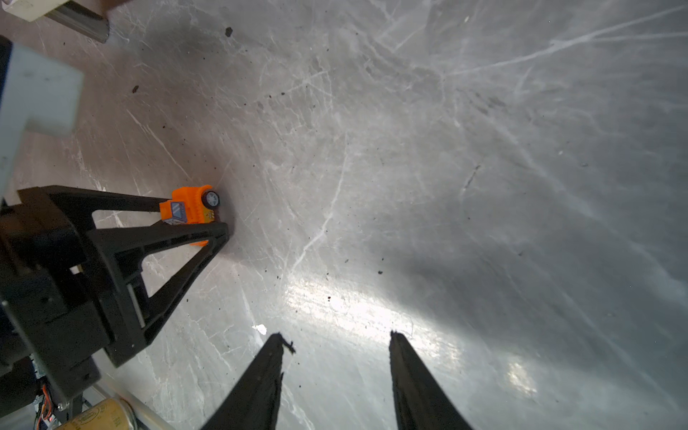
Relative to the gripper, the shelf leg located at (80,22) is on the left.
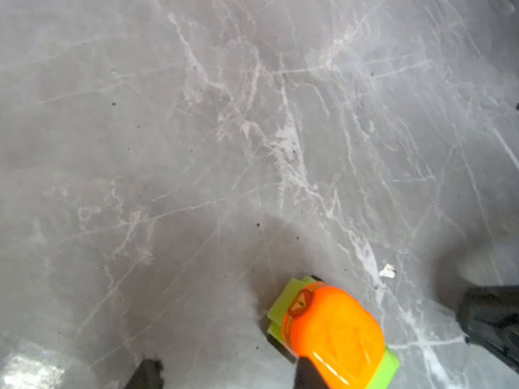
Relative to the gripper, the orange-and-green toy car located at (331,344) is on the right.
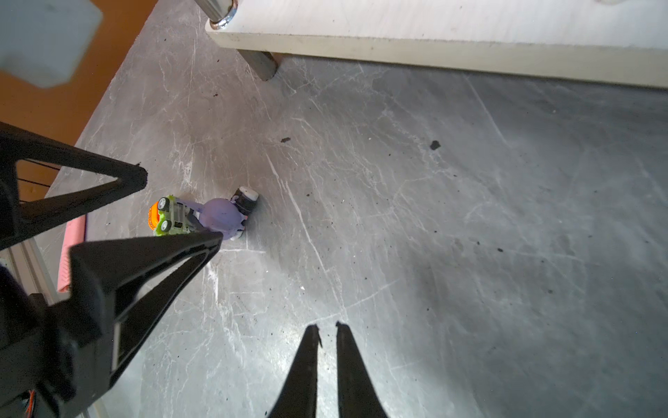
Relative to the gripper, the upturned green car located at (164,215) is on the left.
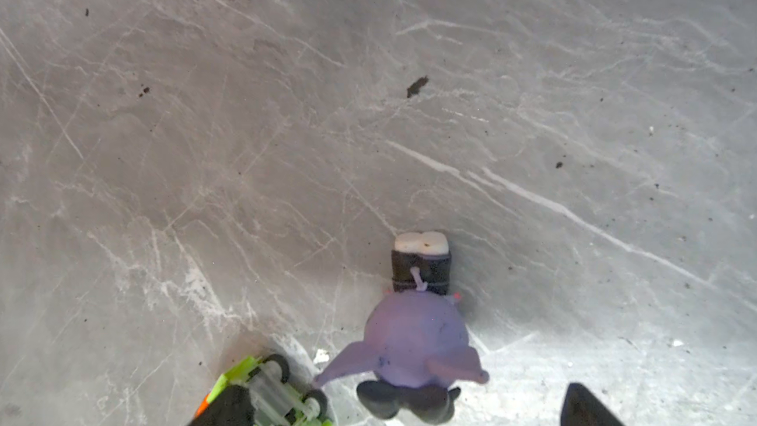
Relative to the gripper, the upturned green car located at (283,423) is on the left.
